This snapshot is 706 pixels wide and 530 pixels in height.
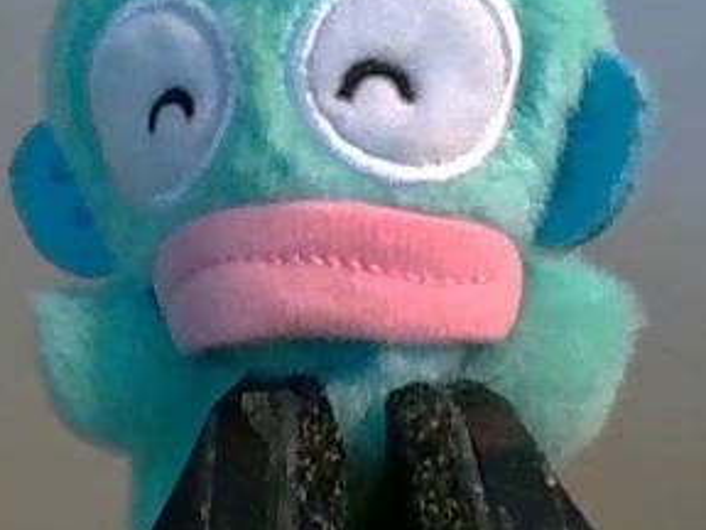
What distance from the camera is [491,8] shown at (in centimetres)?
10.3

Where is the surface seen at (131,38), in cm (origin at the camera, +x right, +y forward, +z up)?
(-2.4, 10.4, 2.4)

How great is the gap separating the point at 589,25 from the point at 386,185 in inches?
1.20

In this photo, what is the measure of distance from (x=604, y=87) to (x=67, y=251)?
0.065 m

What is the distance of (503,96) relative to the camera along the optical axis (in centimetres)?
10.4

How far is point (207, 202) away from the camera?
10.0 cm

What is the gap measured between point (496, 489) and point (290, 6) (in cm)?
5.0

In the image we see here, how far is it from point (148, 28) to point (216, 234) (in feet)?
0.079

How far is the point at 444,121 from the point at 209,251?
0.027 metres

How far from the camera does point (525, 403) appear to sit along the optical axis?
4.20 inches

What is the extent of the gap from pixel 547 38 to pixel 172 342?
0.051 meters

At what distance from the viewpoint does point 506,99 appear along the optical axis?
104 millimetres

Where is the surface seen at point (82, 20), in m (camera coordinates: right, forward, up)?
(-0.030, 0.107, 0.027)

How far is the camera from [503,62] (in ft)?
0.340

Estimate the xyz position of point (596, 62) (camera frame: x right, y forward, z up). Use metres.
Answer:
(0.026, 0.110, 0.022)

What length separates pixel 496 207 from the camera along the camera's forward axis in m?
0.103

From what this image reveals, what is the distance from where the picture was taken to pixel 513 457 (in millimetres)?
87

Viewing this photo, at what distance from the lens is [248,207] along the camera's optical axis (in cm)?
9.7
